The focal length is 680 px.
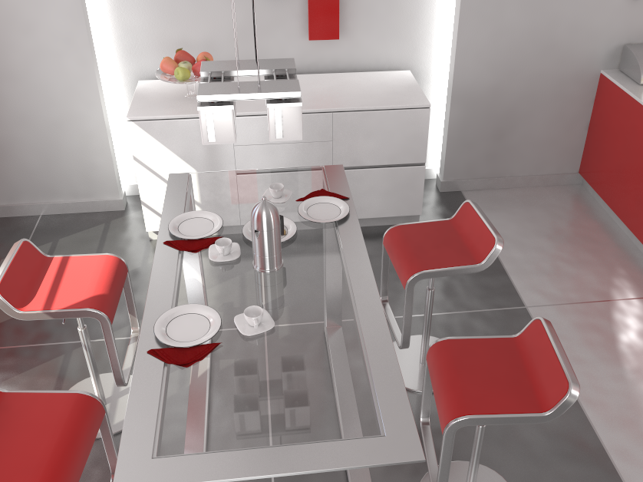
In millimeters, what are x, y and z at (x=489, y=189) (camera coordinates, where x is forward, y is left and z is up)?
(5016, -1251, 385)

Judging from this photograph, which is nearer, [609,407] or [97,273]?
[97,273]

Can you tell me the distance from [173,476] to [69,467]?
0.56 m

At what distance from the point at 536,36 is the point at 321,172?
7.15 ft

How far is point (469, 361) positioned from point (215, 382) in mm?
949

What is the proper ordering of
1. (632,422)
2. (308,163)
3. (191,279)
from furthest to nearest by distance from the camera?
1. (308,163)
2. (632,422)
3. (191,279)

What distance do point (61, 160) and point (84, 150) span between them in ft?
0.55

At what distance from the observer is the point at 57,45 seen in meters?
4.17

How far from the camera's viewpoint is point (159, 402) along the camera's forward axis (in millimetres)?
1956

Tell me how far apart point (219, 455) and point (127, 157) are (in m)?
3.43

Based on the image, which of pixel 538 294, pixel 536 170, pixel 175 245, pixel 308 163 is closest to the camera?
pixel 175 245

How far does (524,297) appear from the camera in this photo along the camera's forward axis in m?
3.94

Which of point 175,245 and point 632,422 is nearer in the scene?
point 175,245

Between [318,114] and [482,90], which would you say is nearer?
[318,114]

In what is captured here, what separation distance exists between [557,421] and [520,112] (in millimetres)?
2358

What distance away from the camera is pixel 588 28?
4.43 m

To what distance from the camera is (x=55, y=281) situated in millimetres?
2881

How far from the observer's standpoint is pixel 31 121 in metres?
4.41

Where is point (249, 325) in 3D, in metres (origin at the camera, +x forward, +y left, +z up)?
(2.22, 0.23, -0.28)

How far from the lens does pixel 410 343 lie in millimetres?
3604

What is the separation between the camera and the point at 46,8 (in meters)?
4.04

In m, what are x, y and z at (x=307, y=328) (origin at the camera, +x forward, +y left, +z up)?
(2.22, 0.05, -0.28)

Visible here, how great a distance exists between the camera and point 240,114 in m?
4.03
